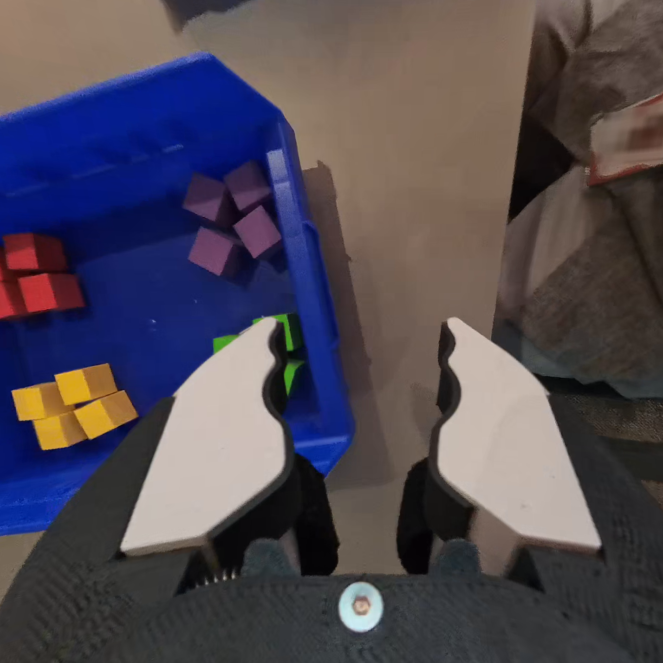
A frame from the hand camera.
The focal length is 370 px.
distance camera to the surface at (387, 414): 28cm
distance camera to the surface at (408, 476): 28cm
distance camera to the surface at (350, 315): 28cm
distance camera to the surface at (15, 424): 33cm
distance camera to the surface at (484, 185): 25cm
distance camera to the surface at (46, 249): 30cm
